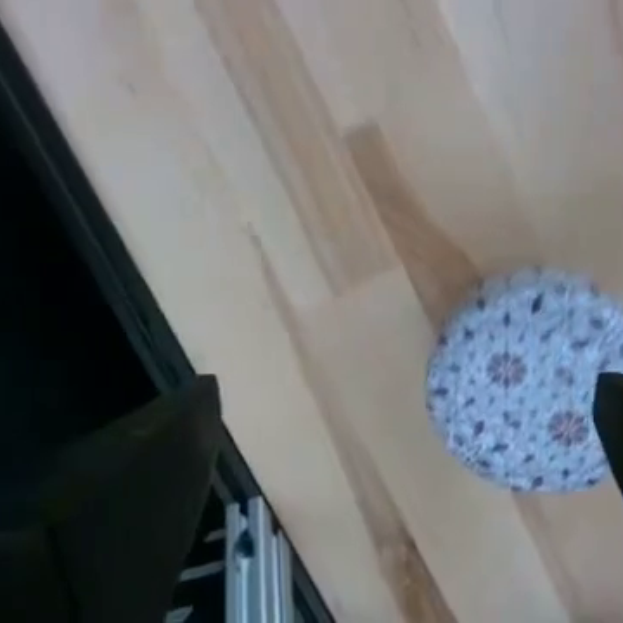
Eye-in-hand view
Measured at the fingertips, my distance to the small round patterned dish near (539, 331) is 5.1 cm.
